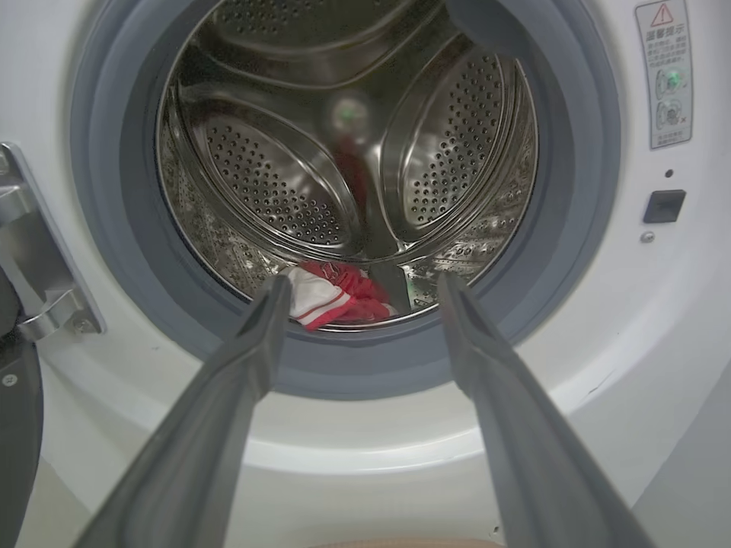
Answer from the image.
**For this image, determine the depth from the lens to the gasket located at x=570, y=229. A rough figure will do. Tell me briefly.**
24 cm.

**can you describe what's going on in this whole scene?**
a gripper with two grey fingers is pointed at the open door of a white front-loading washing machine. inside the shiny perforated drum there's a red and white piece of fabric at the bottom. a label with a red warning triangle is stuck to the front at the upper right.

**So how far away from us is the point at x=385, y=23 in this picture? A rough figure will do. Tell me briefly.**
The point at x=385, y=23 sits about 49 cm away.

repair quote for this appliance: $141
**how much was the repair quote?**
the repair quote was $141.

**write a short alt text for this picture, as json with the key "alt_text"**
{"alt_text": "two grey gripper fingers reaching toward an open front-loading washer with a red and white cloth in its metal drum"}

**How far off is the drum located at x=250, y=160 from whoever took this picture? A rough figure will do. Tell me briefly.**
Estimated at 61 cm.

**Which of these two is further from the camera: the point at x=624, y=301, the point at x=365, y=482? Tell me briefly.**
I think the point at x=365, y=482.

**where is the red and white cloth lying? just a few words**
bottom of a metal washer drum

